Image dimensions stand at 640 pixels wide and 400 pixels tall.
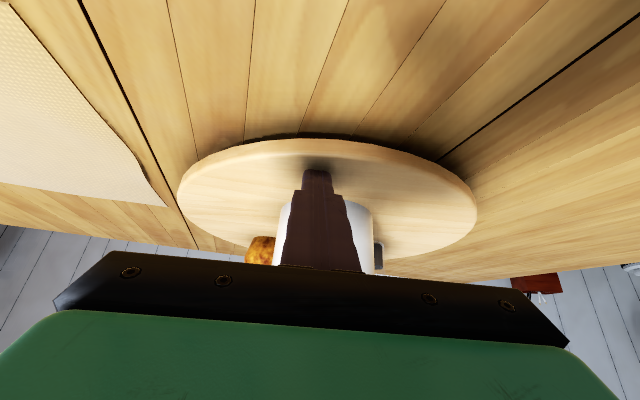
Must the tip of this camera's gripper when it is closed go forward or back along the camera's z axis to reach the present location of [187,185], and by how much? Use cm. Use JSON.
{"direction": "forward", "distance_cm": 3.7}

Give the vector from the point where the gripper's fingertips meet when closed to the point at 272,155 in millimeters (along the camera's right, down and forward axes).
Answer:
(-32, -20, -17)

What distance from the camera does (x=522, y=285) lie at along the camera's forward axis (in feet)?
4.269

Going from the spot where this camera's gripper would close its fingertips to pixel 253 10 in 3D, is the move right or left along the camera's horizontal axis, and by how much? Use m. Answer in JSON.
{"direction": "left", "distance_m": 0.031}

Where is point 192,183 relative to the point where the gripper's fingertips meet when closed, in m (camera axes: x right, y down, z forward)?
(-0.116, -0.002, 0.032)

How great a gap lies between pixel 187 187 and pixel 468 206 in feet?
0.889

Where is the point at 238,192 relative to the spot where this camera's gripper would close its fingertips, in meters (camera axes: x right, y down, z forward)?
(-0.076, 0.006, 0.043)

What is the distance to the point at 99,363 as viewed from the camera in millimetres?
47

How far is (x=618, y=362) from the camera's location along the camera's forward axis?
50.99 inches

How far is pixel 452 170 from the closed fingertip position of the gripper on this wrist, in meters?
0.141

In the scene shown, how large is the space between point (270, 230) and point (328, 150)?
0.202m

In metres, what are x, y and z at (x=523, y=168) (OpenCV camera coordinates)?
(0.191, -0.030, 0.240)

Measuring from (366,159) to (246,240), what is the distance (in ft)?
0.952

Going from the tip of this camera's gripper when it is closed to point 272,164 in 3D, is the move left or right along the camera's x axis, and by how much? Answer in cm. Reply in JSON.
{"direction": "left", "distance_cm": 3.4}

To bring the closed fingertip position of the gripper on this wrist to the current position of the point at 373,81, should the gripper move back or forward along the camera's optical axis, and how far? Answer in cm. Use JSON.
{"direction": "back", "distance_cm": 4.3}

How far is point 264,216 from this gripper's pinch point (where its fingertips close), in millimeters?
122

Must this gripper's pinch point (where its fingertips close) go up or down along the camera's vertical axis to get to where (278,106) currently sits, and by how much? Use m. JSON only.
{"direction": "up", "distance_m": 0.056}

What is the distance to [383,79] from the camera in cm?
16.3

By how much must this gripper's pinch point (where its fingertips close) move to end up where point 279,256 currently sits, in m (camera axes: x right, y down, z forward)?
(-0.035, 0.066, 0.034)

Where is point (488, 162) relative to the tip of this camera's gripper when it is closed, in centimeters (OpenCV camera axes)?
(15.8, -2.1, 2.7)
